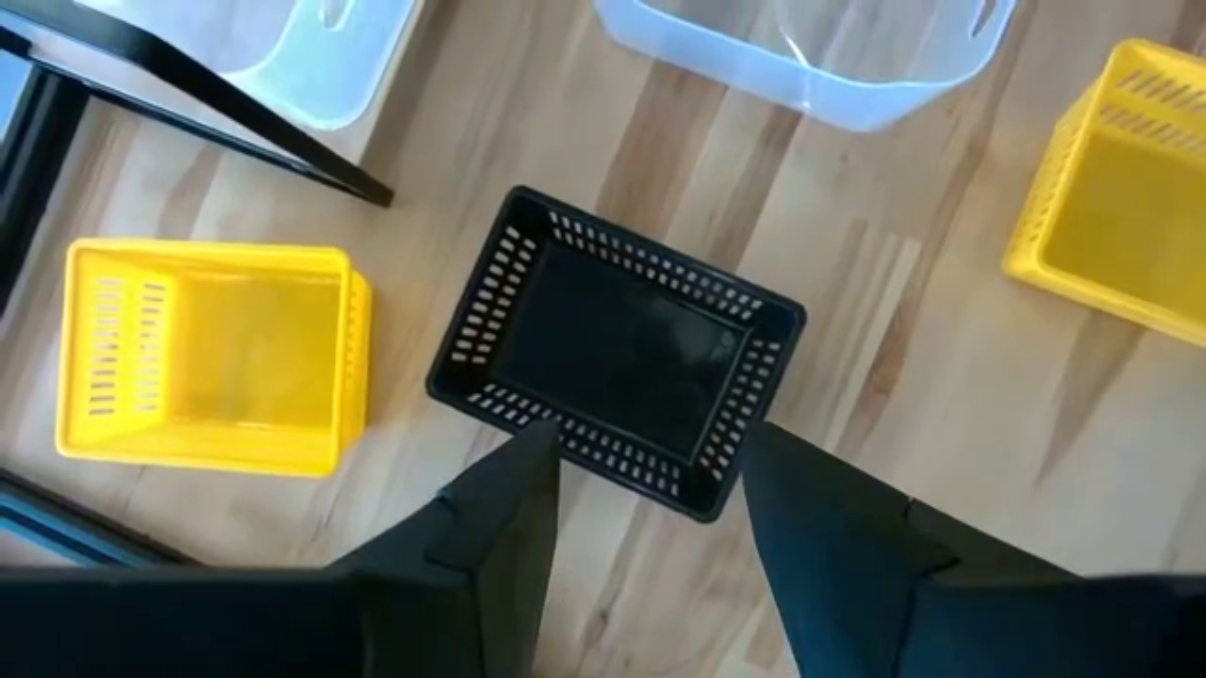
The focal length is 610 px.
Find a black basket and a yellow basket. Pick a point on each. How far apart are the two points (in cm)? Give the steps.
Black basket: pixel (613, 339), depth ≈ 35.3 cm
Yellow basket: pixel (215, 366), depth ≈ 37.0 cm
Offset in the image plane ≈ 24.3 cm
Depth offset = 37.0 − 35.3 = 1.7 cm
Distance = √(offset in the image plane² + depth offset²) = √(24.3² + 1.7²) = 24.4 cm
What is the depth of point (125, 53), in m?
0.181
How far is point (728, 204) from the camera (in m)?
0.349
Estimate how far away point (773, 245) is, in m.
0.348
